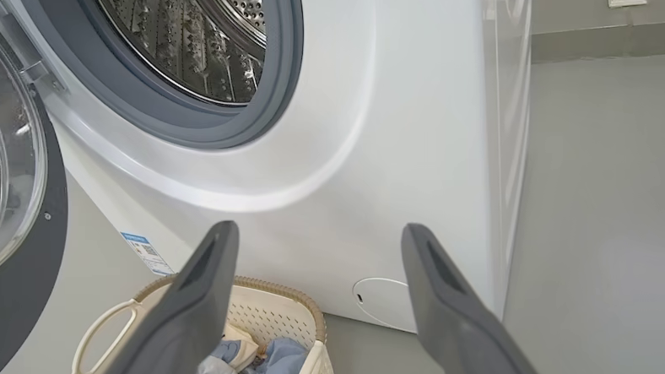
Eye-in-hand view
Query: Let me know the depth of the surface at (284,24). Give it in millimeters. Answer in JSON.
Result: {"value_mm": 295}
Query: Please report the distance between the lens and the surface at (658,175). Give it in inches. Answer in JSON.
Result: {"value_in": 23.5}
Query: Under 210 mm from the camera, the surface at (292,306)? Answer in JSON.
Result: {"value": false}
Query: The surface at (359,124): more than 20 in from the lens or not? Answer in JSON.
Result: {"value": false}
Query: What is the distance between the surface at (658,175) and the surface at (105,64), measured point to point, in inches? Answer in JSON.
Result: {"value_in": 29.3}
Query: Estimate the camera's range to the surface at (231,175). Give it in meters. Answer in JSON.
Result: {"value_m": 0.447}
